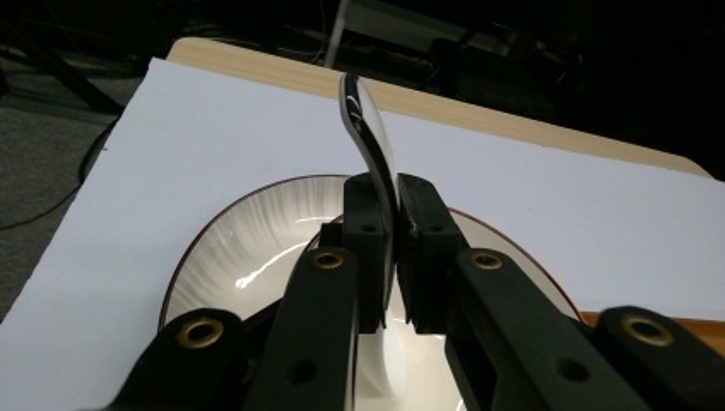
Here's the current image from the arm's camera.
(1) Depth of the point at (534,237) minus depth of the point at (267,194)? Report lengths in millimetres. A rough figure will do. Say it as you would aloud.
Solution: eighty-nine millimetres
(2) How far is the point at (300,228) from where the picture was taken? Report lengths in millimetres. A rough figure will do. Say it as you would aloud.
Solution: two hundred seven millimetres
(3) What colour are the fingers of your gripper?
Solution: Your gripper's fingers are black.
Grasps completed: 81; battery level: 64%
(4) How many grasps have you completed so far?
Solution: I have completed 81 grasps.
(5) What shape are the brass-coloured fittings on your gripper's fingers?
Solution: Round rings
(6) Using depth, how far is the spoon seen at (368,129) from the point at (452,223)? Report lengths in millimetres. A rough figure will do. Say it as you would aloud.
Solution: thirty millimetres
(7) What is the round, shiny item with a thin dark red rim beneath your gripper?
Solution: A dish
(8) Is the gap between the camera and the spoon seen at (368,129) smaller than 210 millimetres?
Solution: yep
